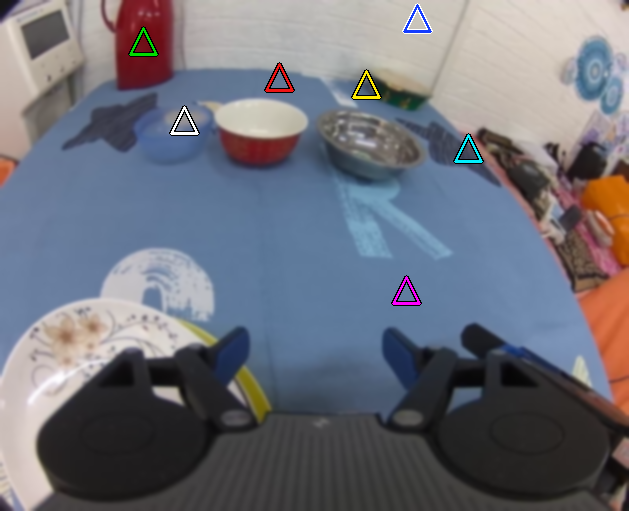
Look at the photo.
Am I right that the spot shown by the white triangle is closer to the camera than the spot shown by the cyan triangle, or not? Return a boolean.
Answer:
true
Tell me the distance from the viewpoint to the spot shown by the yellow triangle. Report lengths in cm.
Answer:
The depth is 65.3 cm.
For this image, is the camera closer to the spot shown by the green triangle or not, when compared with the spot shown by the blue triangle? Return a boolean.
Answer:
true
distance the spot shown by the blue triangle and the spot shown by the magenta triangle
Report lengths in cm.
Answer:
70.2 cm
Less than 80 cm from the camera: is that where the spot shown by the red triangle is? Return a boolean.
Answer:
true
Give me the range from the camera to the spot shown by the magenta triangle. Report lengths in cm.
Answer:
It's about 26.4 cm away.
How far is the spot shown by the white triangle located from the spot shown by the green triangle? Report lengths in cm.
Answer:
Straight line: 30.8 cm.
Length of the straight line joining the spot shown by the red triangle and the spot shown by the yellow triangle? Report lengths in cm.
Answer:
23.4 cm
